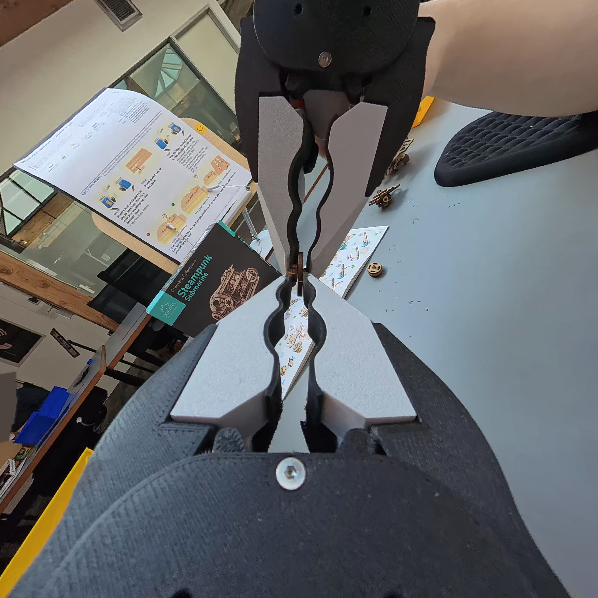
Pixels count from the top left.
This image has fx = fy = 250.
(1) What's the depth of pixel (153, 232) in this frame (meters)?
Solution: about 0.54 m
(2) What's the depth of pixel (146, 284) in this frame (meters)?
Solution: about 1.29 m
(3) What's the depth of pixel (85, 237) in this frame (meters)?
Solution: about 3.58 m
(4) What's the depth of pixel (42, 440) in this frame (meters)?
Solution: about 1.45 m
(5) What's the depth of pixel (532, 414) in this frame (meters)?
Solution: about 0.17 m
(6) What's the depth of pixel (577, 383) in this frame (meters)?
Solution: about 0.17 m
(7) Guess how far pixel (136, 59) is from the lens. [meters]
Solution: about 3.48 m
(8) distance pixel (85, 237) and pixel (136, 59)
[meters]
Solution: about 2.56 m
